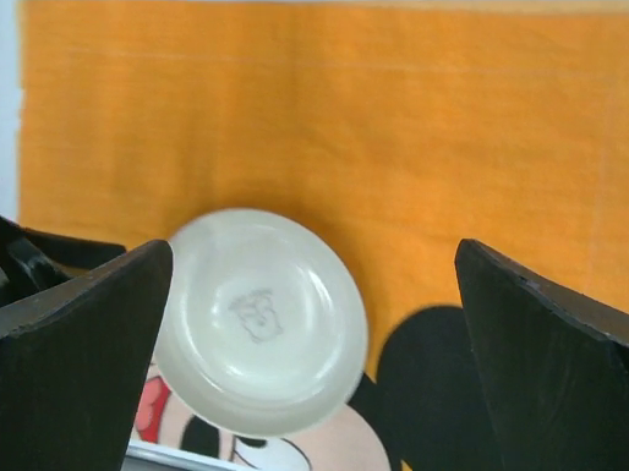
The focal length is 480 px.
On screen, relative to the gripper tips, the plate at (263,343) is lower.
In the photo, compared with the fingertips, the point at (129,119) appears higher.
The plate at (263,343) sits 12 in from the gripper's fingertips.
